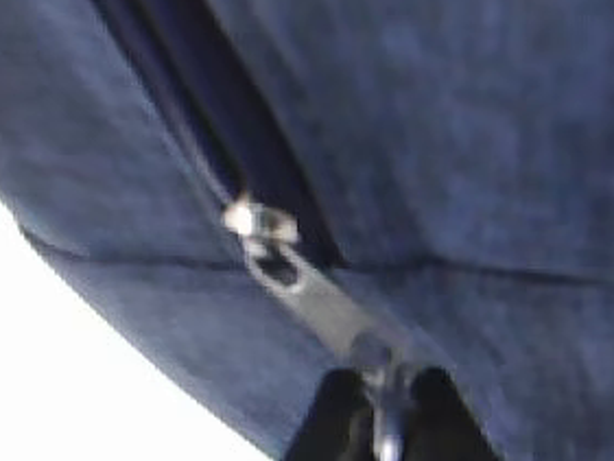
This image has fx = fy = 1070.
Range to the spot at pixel (352, 431) in centimeters? 10.0 centimetres.
How far does the camera sit from the spot at pixel (62, 365) in centimeters? 23.9 centimetres.
Quick one: the spot at pixel (324, 418) or the spot at pixel (121, 387), which is farther out from the camera? The spot at pixel (121, 387).
How far is the spot at pixel (68, 374) from me, looking through this camera in centimeters? 23.8 centimetres.
Could you estimate how far the spot at pixel (101, 368) is from the camera in centimeters? 23.5 centimetres.
distance from camera to the spot at pixel (25, 250) in centimeters? 26.5 centimetres.
